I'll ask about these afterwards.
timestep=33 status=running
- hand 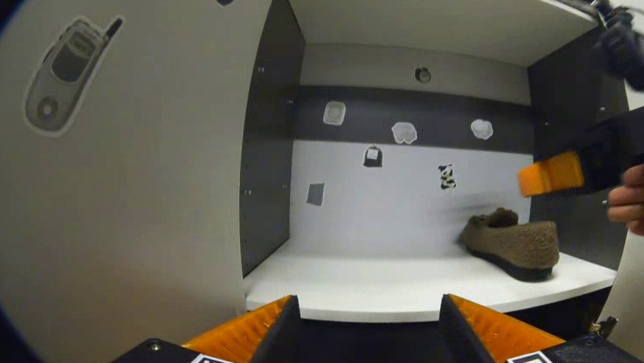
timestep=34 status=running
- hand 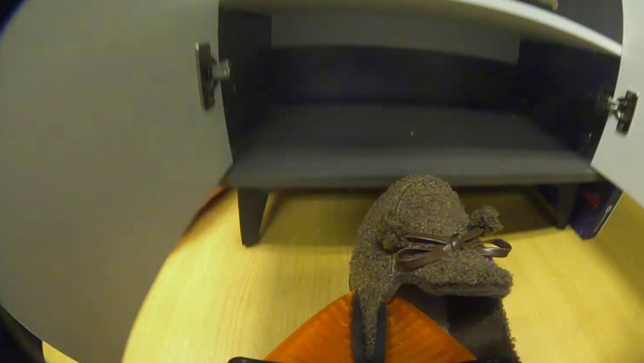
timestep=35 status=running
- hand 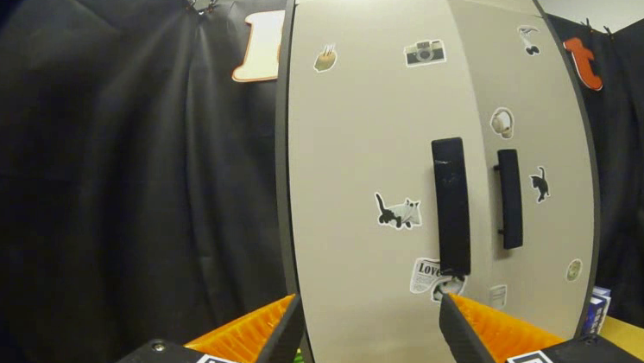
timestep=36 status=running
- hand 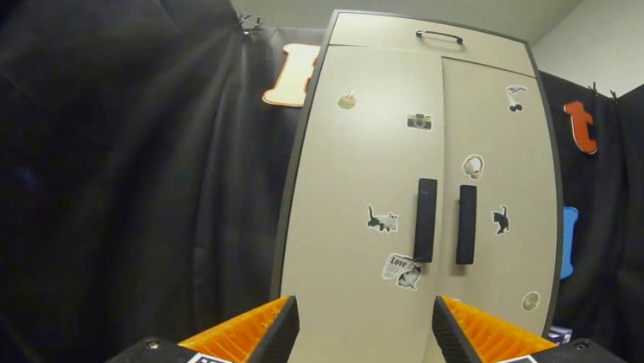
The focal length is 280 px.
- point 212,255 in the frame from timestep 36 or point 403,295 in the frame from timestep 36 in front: Point 403,295 in the frame from timestep 36
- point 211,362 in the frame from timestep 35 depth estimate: 7.0 cm
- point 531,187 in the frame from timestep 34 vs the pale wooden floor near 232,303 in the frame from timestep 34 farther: Point 531,187 in the frame from timestep 34
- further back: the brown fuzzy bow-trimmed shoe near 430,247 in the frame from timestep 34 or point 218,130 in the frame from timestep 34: Point 218,130 in the frame from timestep 34
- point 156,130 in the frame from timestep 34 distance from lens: 13.7 cm
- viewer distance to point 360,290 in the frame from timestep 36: 38.4 cm
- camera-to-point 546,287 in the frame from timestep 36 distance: 33.5 cm
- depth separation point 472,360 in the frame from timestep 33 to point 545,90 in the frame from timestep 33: 29.7 cm
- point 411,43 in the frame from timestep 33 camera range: 44.4 cm
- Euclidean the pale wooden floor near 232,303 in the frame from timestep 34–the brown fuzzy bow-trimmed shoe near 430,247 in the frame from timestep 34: 23.3 cm
